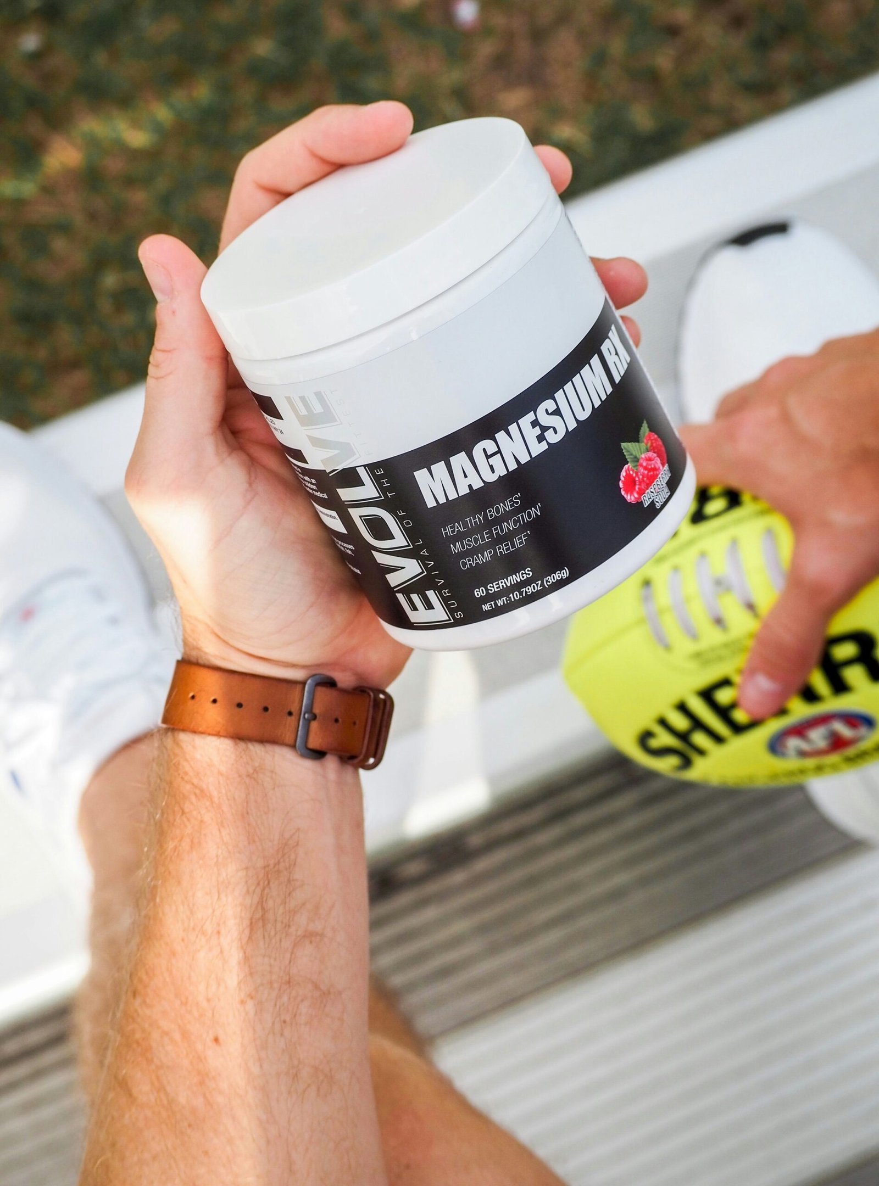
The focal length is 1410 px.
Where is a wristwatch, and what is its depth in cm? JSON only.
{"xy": [282, 712], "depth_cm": 42.1}
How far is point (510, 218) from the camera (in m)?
0.321
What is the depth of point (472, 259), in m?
0.317
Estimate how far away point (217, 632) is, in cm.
42.3
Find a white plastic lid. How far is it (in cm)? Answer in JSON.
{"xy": [375, 239], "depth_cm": 32.5}
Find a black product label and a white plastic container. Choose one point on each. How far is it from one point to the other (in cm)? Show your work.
Black product label: at (507, 491), depth ≈ 33.3 cm
White plastic container: at (451, 386), depth ≈ 32.2 cm
Offset across the image ≈ 2.7 cm
Depth offset = 33.3 - 32.2 = 1.1 cm
Distance = sqrt(offset across the image^2 + depth offset^2) = sqrt(2.7^2 + 1.1^2) = 2.9 cm
